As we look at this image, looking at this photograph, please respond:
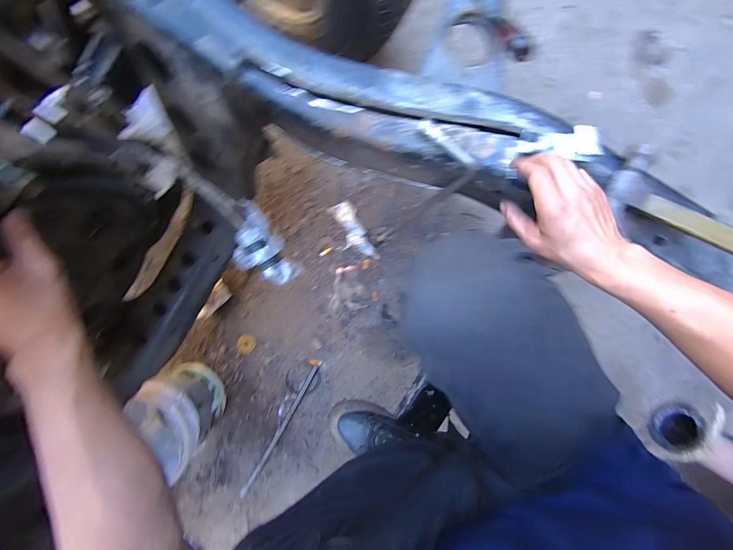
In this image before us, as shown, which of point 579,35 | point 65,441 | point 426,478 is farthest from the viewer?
point 579,35

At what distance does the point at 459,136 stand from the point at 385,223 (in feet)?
1.941

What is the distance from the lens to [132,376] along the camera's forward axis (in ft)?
2.059

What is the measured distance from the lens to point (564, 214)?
33.0 centimetres

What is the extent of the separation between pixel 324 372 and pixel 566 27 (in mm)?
1312

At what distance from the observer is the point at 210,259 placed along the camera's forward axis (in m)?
0.665

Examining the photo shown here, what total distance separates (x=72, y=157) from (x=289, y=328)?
0.747m

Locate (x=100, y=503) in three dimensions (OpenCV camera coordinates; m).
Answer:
(-0.227, 0.195, 0.262)

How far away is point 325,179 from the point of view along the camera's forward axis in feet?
3.119

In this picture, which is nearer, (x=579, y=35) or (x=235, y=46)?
(x=235, y=46)

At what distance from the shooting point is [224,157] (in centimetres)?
53.9

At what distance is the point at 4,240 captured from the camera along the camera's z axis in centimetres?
26.2

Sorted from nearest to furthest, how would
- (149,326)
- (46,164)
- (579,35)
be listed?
(46,164), (149,326), (579,35)

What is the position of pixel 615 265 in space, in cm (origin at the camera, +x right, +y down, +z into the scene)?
(26.1, -1.0, 32.2)

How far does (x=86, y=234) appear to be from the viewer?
389 mm

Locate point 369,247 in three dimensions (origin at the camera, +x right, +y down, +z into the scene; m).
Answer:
(0.011, -0.089, 0.981)

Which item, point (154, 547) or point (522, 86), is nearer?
point (154, 547)

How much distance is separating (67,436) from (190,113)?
0.431 meters

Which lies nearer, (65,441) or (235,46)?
(65,441)

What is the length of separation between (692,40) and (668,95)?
0.497 ft

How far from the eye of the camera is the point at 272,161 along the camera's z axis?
0.966 meters

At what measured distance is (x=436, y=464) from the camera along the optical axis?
1.517ft

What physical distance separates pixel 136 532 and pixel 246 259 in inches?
15.26
